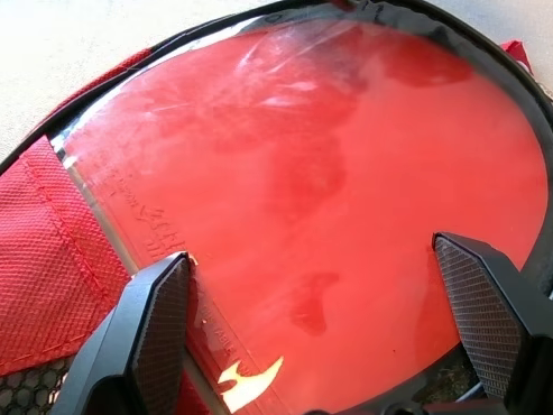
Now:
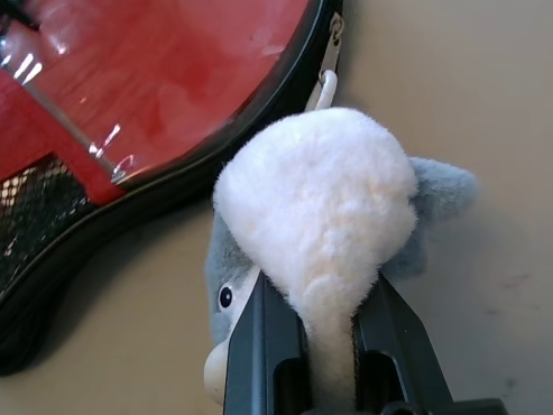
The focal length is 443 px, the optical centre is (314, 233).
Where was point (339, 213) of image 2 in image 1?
out of view
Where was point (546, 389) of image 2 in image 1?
out of view
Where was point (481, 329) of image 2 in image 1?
out of view
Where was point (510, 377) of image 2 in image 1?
out of view
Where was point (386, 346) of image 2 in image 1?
on the gripper
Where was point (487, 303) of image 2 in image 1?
out of view
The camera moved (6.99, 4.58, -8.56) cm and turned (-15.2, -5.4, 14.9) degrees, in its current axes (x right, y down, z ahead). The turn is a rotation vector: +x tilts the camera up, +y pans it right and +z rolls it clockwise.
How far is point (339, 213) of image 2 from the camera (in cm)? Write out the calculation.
Match in image 1: out of view, so can't triangulate
Depth by eye ≈ 10.4 cm
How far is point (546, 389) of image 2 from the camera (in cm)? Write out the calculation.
Match in image 1: out of view, so can't triangulate
Depth by eye ≈ 16.3 cm
